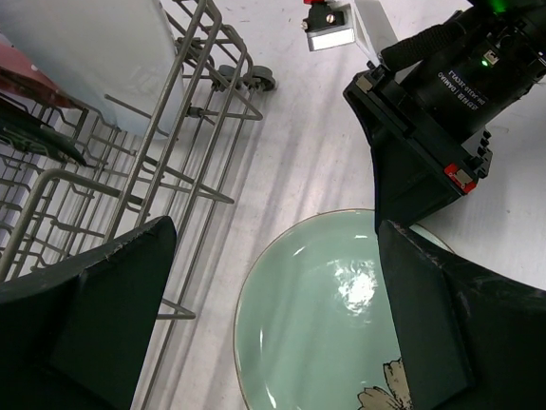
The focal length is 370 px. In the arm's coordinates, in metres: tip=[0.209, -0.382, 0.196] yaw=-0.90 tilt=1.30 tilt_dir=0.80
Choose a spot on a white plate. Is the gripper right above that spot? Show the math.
White plate: at (83, 14)
Spot straight below the gripper: (379, 283)
Error right in the picture ≈ -0.186 m
Error up in the picture ≈ 0.205 m
Picture right, in the arm's axes = (cos(yaw), sin(yaw)) = (cos(-0.90), sin(-0.90)) = (0.622, -0.783)
Picture up, in the arm's axes = (-sin(yaw), cos(yaw)) = (0.783, 0.622)
Move = error right × picture right + error up × picture up = -0.186 × (0.622, -0.783) + 0.205 × (0.783, 0.622) = (0.045, 0.273) m
New position = tip + move = (0.209, -0.382) + (0.045, 0.273) = (0.254, -0.109) m
Distance to move = √(0.045² + 0.273²) = 0.277 m
Lined up (within 0.02 m)? 0.277 ≥ 0.02, so no
